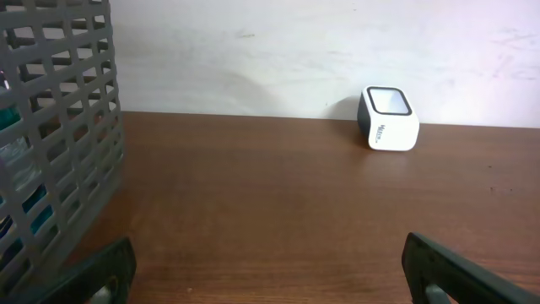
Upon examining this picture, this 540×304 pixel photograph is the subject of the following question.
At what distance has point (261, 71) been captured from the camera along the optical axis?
591mm

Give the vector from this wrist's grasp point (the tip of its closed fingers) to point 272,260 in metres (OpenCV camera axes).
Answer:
(0.002, 0.082, 0.198)

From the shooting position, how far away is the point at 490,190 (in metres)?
0.423

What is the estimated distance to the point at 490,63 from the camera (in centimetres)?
58.1

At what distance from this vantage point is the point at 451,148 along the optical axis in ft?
1.774

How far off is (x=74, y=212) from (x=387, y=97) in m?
0.528

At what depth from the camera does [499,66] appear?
583 millimetres

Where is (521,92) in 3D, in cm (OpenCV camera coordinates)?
(56.6, -13.6, 61.2)

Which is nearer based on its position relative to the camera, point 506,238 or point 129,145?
point 506,238

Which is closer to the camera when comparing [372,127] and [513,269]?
[513,269]

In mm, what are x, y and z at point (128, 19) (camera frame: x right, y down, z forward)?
(-283, -263, 539)

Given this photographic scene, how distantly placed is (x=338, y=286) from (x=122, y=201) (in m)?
0.288

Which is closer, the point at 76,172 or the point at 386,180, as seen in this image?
the point at 76,172

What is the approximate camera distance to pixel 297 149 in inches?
20.03

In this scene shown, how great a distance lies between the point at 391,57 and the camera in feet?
1.882

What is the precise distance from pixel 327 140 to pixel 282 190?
0.190m

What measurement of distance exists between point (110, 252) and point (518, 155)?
2.265 feet

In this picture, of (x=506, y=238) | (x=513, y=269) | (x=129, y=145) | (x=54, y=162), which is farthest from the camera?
(x=129, y=145)

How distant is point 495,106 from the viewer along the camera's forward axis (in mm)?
629

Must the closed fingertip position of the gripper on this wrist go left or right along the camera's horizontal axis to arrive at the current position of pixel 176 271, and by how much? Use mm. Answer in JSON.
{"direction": "left", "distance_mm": 95}

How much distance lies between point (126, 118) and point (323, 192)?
0.450 m

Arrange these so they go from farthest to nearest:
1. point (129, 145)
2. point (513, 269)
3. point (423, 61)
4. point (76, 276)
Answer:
point (423, 61), point (129, 145), point (513, 269), point (76, 276)

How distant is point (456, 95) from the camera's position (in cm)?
61.5

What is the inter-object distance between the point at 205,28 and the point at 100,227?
0.412 metres

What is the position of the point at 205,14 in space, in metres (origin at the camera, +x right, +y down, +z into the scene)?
(-0.129, -0.270, 0.535)

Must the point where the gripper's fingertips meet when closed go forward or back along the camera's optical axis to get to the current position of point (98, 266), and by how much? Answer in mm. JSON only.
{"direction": "back", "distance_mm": 20}

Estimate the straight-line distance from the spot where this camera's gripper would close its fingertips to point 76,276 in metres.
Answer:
0.055
